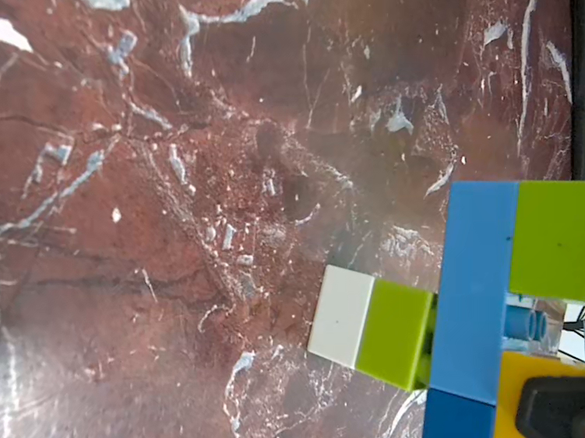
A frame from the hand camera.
the depth at the point at (x=220, y=340), in mm? Reply in plain English.
Answer: I'd estimate 163mm.
Does the point at (x=479, y=119) appear deeper in the image than the point at (x=123, y=325)?
Answer: yep
More than 400mm between the camera and the point at (x=422, y=333)?
Answer: nope
The point at (x=548, y=412) vs the point at (x=121, y=84): how much deeper into the scene is the first, in mm? Reply in plain English.
Answer: The point at (x=548, y=412) sits 51mm further back.
